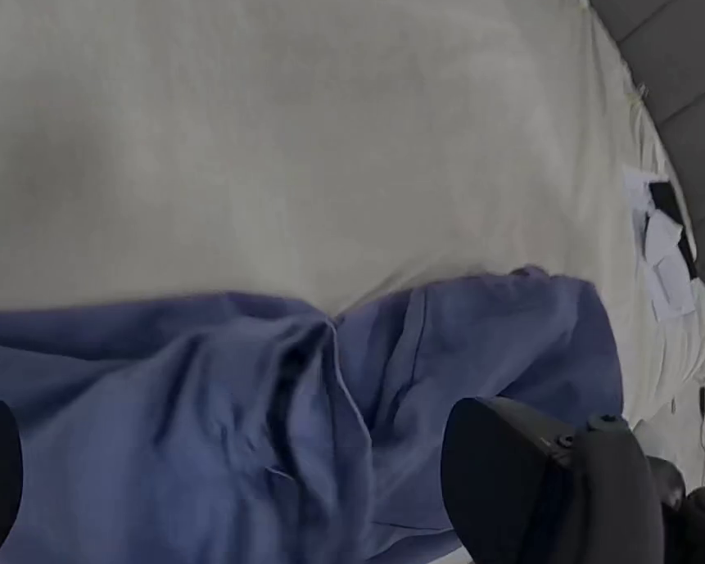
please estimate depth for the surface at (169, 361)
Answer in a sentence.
The surface at (169, 361) appears at a camera distance of 18.9 cm.
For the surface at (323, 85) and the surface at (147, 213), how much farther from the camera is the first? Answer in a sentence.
Taking the surface at (147, 213) as the reference, the surface at (323, 85) is farther away by 9.0 cm.
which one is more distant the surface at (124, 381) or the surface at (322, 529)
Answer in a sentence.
Comparing the surface at (124, 381) with the surface at (322, 529), the object at greater depth is the surface at (322, 529).
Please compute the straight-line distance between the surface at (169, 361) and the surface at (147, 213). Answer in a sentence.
The real-world distance between the surface at (169, 361) and the surface at (147, 213) is approximately 7.9 cm.
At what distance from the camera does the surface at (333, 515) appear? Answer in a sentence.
The distance from the camera to the surface at (333, 515) comes out to 21.0 cm.
